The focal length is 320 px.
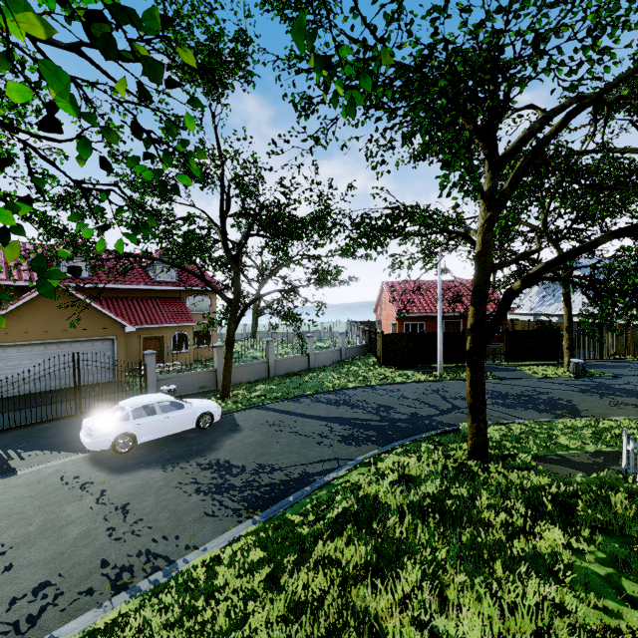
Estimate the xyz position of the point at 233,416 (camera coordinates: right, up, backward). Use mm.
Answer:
(-3657, -4170, -13688)

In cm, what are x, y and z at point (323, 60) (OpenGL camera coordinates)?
(2, 142, -176)

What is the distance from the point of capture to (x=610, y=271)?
26.4ft

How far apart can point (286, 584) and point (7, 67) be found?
264 inches

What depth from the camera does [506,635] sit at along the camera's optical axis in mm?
4145

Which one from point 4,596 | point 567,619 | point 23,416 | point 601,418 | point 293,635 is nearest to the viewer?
point 293,635

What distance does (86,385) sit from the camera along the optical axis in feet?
56.7

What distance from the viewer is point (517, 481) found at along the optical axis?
790cm

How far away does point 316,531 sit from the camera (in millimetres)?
6461

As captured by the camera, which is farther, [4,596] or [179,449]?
[179,449]

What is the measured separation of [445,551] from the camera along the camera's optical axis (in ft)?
17.9

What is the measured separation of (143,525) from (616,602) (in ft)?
27.1

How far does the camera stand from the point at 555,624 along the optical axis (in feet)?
13.4

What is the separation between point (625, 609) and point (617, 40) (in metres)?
8.38

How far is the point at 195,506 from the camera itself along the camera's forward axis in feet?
24.1

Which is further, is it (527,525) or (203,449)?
(203,449)

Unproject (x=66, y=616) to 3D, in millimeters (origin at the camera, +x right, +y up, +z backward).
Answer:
(-3788, -4460, -4781)

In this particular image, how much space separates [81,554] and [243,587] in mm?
3424

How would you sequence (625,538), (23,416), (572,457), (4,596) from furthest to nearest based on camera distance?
(23,416) → (572,457) → (625,538) → (4,596)

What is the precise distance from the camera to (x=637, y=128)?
13320 mm

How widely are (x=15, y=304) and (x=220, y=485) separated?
1458 cm

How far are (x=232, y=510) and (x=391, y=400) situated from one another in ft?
32.4
